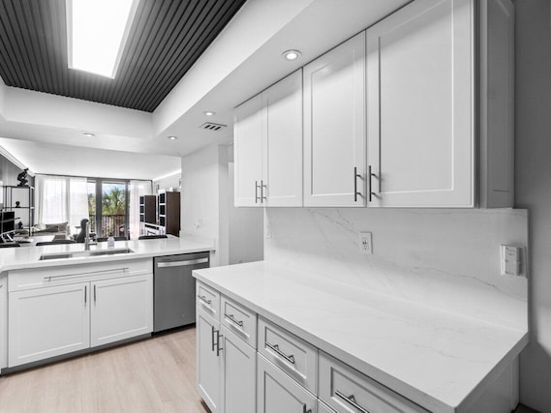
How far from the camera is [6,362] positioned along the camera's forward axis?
7.17 feet

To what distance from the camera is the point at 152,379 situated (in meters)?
2.23

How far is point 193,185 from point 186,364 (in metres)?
2.24

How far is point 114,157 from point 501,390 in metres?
6.58

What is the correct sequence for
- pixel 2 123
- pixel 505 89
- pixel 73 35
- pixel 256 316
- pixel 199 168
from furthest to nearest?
pixel 199 168, pixel 2 123, pixel 73 35, pixel 256 316, pixel 505 89

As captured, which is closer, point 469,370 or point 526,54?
point 469,370

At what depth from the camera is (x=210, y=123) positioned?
2.62 meters

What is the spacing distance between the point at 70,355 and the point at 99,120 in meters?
2.21

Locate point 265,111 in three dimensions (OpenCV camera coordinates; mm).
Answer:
(-65, -605, 1850)

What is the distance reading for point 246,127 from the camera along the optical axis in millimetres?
2053

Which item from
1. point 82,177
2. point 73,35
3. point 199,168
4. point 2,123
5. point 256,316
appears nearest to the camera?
point 256,316

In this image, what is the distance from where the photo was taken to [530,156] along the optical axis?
108 cm

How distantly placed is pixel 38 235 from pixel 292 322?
764 cm

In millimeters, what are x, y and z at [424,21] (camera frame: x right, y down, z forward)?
(528, -658, 1056)

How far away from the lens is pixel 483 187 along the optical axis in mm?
933

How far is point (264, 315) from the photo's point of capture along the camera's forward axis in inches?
50.8

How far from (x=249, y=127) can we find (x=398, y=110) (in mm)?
1122

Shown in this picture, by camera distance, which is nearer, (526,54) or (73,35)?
(526,54)

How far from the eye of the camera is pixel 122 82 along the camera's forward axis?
7.89ft

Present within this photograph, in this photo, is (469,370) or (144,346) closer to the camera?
(469,370)

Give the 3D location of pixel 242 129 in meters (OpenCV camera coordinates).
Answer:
(-0.24, -0.56, 2.10)

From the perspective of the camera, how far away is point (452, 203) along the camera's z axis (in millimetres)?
973

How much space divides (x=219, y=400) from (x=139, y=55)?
7.49ft
